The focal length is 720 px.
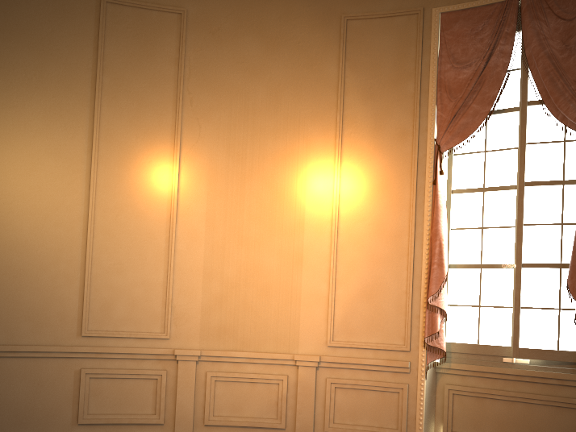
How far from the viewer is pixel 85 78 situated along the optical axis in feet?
19.8

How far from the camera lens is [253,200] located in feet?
20.2

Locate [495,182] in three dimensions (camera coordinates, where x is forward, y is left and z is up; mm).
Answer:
(5707, -1659, 266)

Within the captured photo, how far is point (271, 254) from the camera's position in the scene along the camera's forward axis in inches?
240

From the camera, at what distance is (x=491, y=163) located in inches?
227

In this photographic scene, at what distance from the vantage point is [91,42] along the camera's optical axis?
20.0 feet

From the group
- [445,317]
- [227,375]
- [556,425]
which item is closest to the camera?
[556,425]

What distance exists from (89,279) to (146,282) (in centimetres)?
45

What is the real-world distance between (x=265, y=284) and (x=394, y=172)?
1.42m

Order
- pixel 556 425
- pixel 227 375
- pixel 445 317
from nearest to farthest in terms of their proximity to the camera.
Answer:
pixel 556 425
pixel 445 317
pixel 227 375

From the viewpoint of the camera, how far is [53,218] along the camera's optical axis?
5.82 metres

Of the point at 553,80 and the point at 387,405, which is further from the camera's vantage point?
the point at 387,405

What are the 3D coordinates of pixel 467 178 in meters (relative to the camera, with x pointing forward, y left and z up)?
(5.87, -1.47, 0.31)

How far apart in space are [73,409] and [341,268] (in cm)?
246

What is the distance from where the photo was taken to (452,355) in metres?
5.72

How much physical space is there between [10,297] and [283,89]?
111 inches

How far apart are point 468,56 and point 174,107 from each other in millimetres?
2458

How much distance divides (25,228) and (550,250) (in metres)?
4.05

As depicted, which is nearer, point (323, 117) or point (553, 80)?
point (553, 80)

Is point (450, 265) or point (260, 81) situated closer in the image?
point (450, 265)

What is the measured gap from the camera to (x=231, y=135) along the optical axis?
623 centimetres

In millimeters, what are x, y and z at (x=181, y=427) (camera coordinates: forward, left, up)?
(5849, 891, -1759)

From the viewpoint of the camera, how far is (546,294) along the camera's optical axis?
5.24 meters
